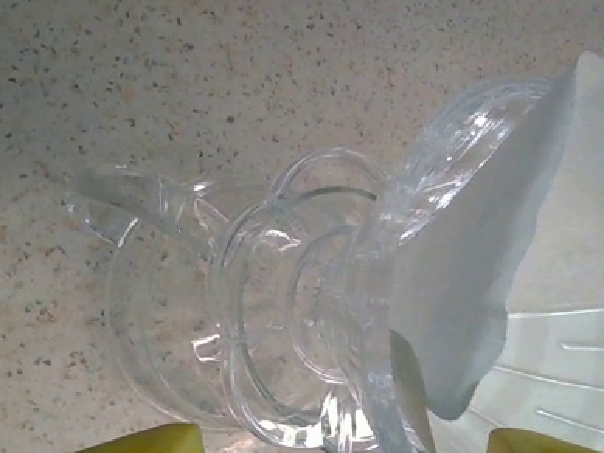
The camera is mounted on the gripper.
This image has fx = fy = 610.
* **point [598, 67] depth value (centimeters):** 11.5
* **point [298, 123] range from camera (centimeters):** 30.4
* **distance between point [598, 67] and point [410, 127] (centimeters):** 23.1
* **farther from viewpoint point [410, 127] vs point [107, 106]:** point [410, 127]
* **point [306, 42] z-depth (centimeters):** 31.1
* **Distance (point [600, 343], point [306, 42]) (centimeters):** 21.5
